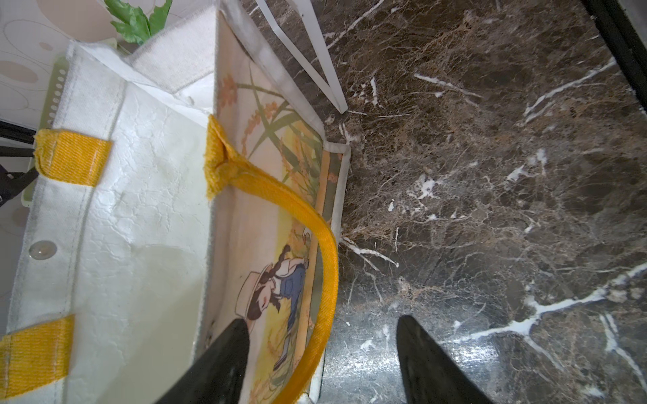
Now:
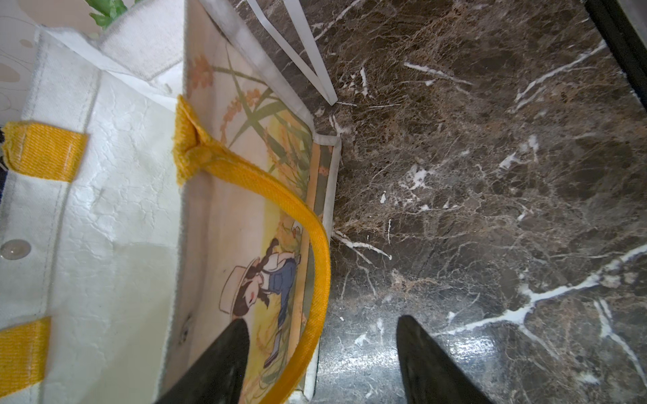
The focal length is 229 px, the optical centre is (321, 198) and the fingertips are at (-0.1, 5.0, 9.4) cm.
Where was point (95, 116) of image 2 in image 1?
[120, 124]
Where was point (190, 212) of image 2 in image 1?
[217, 223]
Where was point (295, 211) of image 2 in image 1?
[307, 220]
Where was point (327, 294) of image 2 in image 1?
[334, 300]
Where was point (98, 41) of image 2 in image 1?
[131, 59]
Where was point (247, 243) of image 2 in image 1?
[261, 250]
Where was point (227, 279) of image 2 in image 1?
[242, 284]
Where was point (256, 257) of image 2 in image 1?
[269, 262]
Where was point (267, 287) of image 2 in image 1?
[279, 292]
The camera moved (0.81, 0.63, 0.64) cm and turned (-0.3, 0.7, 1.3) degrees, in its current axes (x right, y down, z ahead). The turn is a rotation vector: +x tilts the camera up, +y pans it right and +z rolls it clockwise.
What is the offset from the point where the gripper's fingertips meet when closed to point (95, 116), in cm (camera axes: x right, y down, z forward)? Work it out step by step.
Same point in image 1: (120, 124)
Lens distortion: small
Without the rotation = (120, 124) rotated by (0.3, -0.7, -1.3) degrees = (113, 127)
Disparity in x = 113 − 95 = 18 px
Pixels from centre = 113 − 321 = -208 px
Depth = (focal length × move right − pixels from centre × move ahead) ÷ disparity = (229 × 0.81 − (-208) × 0.64) ÷ 18 = (185.49 − (-133.12)) ÷ 18 = 318.61 ÷ 18 = 17.7 cm
Right of the camera ≈ -17.6 cm
Down from the camera ≈ -6.0 cm
From the fingertips = (right, down, depth) − fingertips = (-17.6, -6.0, 17.7) − (-0.1, 5.0, 9.4) = (-17.5, -11.0, 8.3) cm
Between the fingers? no
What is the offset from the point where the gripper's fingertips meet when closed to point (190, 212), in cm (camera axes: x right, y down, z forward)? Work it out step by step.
Same point in image 1: (217, 223)
Lens distortion: small
Without the rotation = (217, 223) rotated by (0.3, -0.7, -1.3) degrees = (214, 224)
Disparity in x = 214 − 190 = 24 px
Pixels from centre = 214 − 321 = -107 px
Depth = (focal length × move right − pixels from centre × move ahead) ÷ disparity = (229 × 0.81 − (-107) × 0.64) ÷ 24 = (185.49 − (-68.48)) ÷ 24 = 253.97 ÷ 24 = 10.6 cm
Right of the camera = (x − centre x) × depth ÷ focal length = (190 − 321) × 10.6 ÷ 229 = -6.1 cm
Down from the camera = (y − centre y) × depth ÷ focal length = (212 − 198) × 10.6 ÷ 229 = 0.6 cm
From the fingertips = (right, down, depth) − fingertips = (-6.1, 0.6, 10.6) − (-0.1, 5.0, 9.4) = (-6.0, -4.4, 1.2) cm
Between the fingers? no
